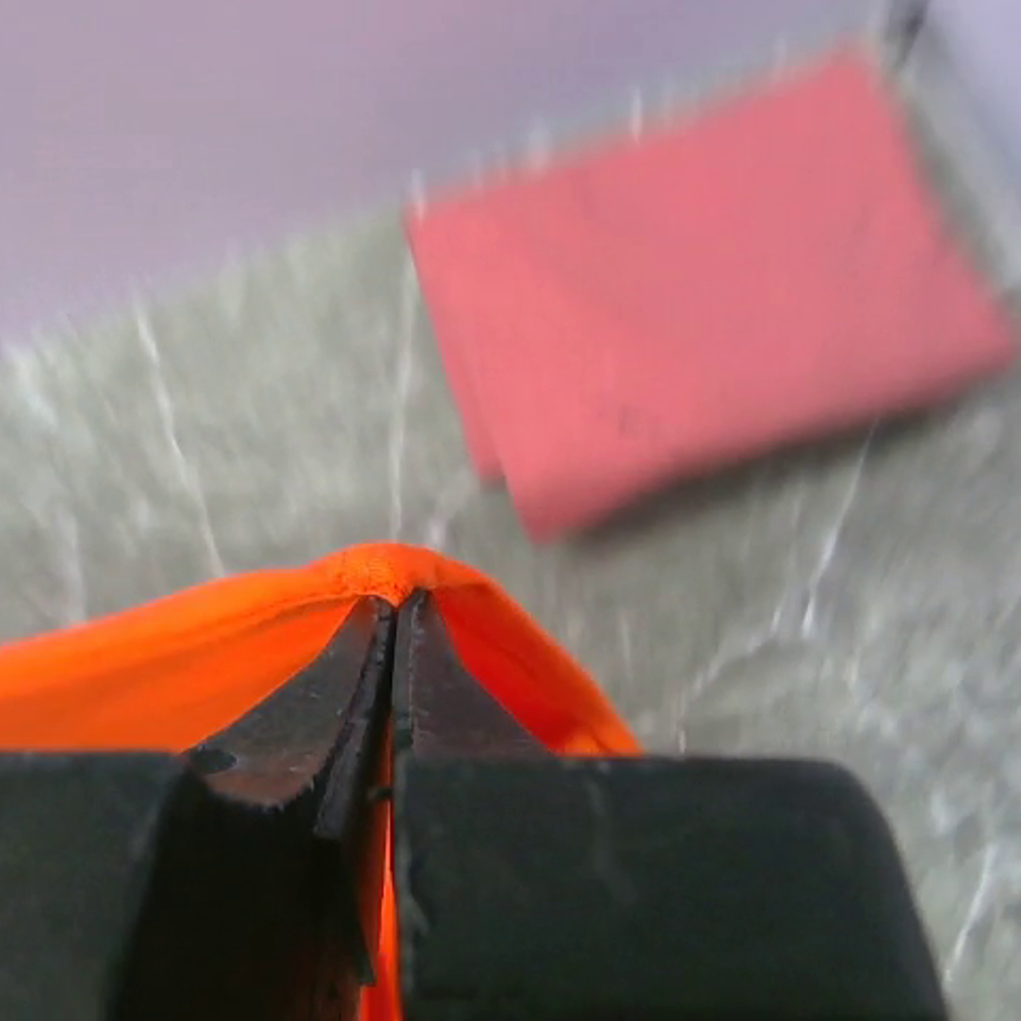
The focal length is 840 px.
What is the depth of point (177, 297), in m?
0.660
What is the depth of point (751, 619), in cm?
44.7
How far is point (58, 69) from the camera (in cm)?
50.2
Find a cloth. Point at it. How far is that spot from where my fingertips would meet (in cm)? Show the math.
Where the fingertips would meet: at (398, 609), depth ~ 14.9 cm
Cloth: at (725, 286), depth ~ 43.6 cm
Ahead = object depth - fingertip depth = 43.6 - 14.9 = 28.7 cm
Right of the fingertips ~ 16.1 cm
Down from the fingertips ~ -13.3 cm
Straight-line distance = sqrt(ahead**2 + right**2 + down**2) = sqrt(28.7**2 + 16.1**2 + (-13.3)**2) = 35.5 cm
